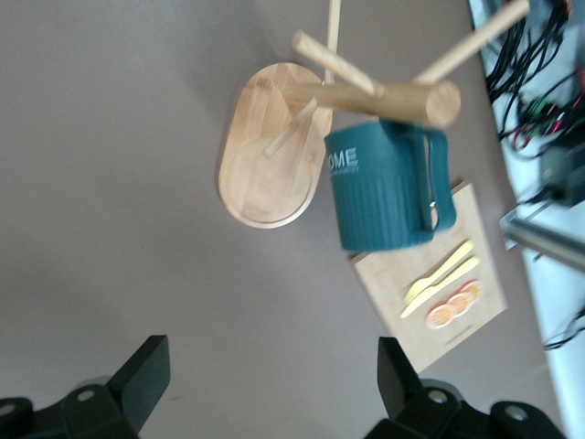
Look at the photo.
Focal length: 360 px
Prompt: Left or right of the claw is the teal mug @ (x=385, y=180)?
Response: right

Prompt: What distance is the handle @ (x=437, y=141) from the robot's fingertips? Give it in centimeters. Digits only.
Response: 17.6

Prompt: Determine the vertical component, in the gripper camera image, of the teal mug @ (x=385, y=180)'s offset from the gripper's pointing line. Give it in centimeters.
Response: 8.5 up

